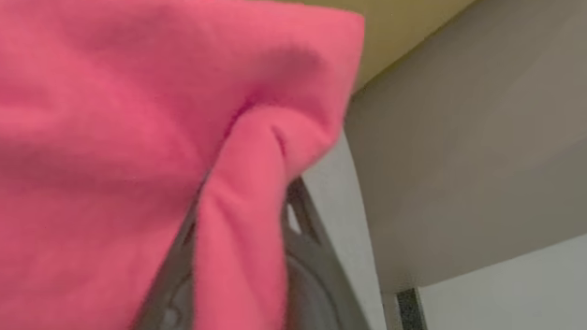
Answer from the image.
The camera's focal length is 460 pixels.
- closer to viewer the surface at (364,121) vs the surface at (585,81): surface at (585,81)
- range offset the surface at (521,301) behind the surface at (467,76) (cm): 12.1
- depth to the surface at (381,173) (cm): 56.7
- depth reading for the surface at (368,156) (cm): 58.6
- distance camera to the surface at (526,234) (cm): 57.1
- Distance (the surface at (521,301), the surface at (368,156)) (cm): 27.0
